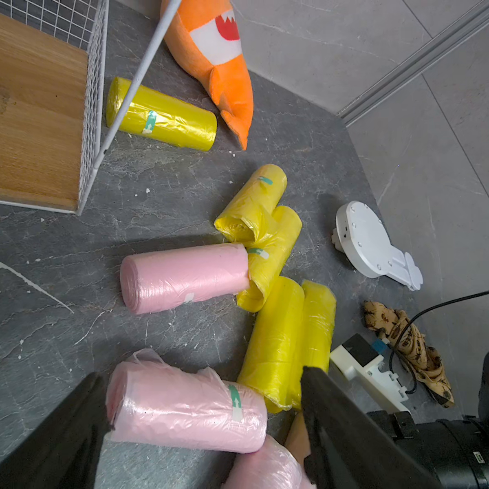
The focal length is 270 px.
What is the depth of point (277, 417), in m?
0.300
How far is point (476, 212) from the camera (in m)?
0.588
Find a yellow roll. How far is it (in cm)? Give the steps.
Position in the image: (267, 367)
Opposite edges: (264, 395), (279, 276)
Size in the image = √((279 − 264)² + (395 − 276)²) = 120 px
Real size ≈ 12.3 cm
Distance from the camera = focal length × real size ÷ size in the image = 270 × 12.3 ÷ 120 = 27.7 cm
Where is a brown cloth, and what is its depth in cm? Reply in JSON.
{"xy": [386, 321], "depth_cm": 46.4}
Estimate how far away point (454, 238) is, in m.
0.616
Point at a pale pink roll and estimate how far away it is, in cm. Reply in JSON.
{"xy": [166, 279], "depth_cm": 24.0}
